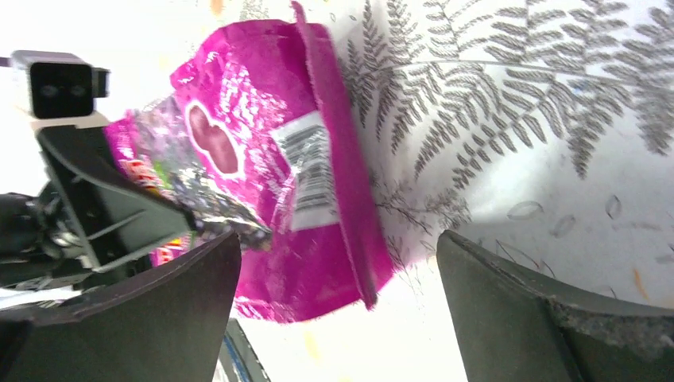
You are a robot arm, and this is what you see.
Question: Left/right offset of the magenta bag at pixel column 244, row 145 with respect to the end effector? Give it in cm. Digits only. Count right as positive.
Answer: -4.1

Question: How far does the arm still need to advance before the fingertips are even with the magenta bag? Give it in cm. Digits only.
Answer: 3.0

